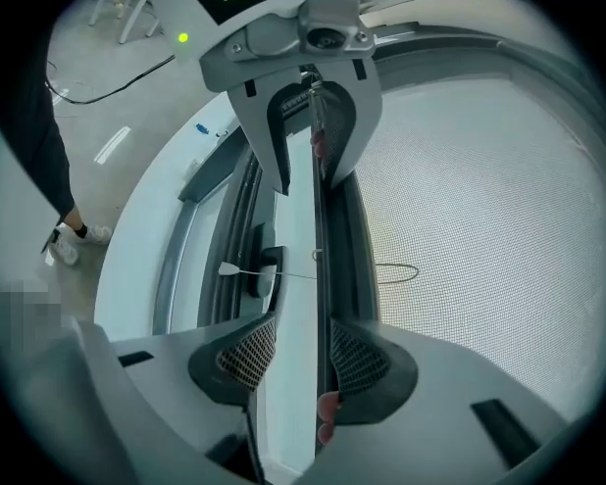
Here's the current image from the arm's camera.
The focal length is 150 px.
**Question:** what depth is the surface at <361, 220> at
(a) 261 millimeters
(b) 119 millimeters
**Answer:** b

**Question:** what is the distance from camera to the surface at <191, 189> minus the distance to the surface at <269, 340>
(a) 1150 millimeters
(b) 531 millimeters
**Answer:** b

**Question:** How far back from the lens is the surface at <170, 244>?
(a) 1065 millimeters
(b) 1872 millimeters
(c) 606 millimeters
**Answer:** c

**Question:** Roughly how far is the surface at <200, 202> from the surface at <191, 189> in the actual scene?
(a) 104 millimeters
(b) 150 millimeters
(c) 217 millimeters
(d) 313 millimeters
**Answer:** a

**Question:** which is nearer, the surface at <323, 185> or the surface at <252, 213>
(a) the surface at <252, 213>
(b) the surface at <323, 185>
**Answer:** b

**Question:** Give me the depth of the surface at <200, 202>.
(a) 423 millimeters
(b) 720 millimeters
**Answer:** b

